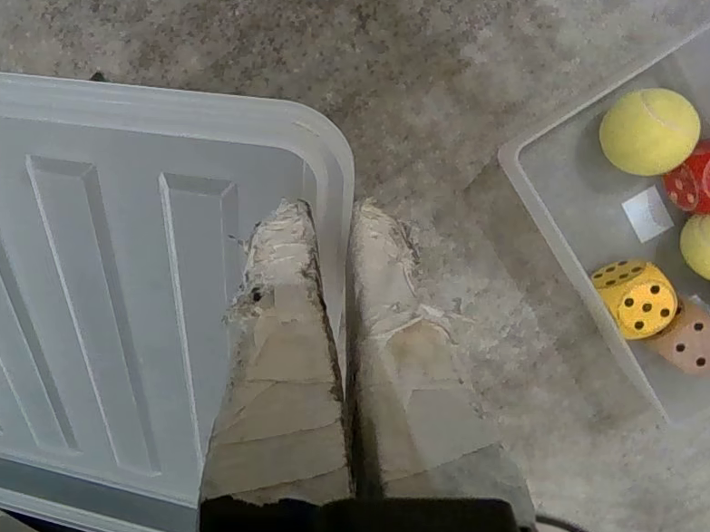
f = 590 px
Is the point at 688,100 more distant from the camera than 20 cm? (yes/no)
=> yes
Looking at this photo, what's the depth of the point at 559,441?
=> 55.6 cm
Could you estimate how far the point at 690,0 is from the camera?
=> 47.8 cm
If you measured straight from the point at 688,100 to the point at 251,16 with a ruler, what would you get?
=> 33.6 cm
